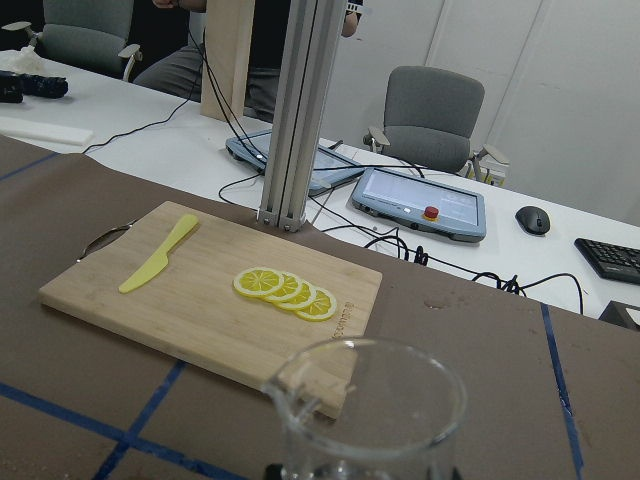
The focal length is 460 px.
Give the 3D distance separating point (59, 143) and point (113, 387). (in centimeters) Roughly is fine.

Close to 79 cm.

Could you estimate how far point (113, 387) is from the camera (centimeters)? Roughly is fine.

Approximately 42 cm.

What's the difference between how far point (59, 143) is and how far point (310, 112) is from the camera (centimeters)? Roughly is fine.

About 43 cm further away.

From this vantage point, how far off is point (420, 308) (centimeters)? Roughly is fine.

Roughly 60 cm from the viewpoint.

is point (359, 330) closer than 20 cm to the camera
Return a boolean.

False

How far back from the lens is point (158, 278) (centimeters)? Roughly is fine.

53 cm.

